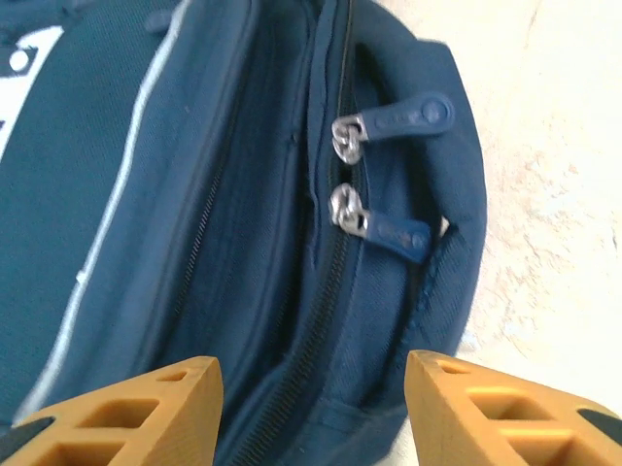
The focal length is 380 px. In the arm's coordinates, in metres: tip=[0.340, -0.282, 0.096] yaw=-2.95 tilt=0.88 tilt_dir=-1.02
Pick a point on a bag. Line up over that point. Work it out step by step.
Bag: pixel (234, 175)
Going straight down, the gripper lands at: (329, 368)
Error right in the image: about -0.042 m
Error up in the image: about 0.072 m
Image right, in the arm's axes = (cos(yaw), sin(yaw)) = (cos(-2.95), sin(-2.95)) = (-0.982, -0.190)
Image up, in the arm's axes = (-sin(yaw), cos(yaw)) = (0.190, -0.982)
Move = error right * image right + error up * image up = -0.042 * (-0.982, -0.190) + 0.072 * (0.190, -0.982) = (0.055, -0.063) m
New position = tip + move = (0.340, -0.282) + (0.055, -0.063) = (0.395, -0.345) m
Distance to move = sqrt(0.055^2 + (-0.063)^2) = 0.084 m
Lined up to begin with (within 0.02 m)? 0.084 >= 0.02, so no
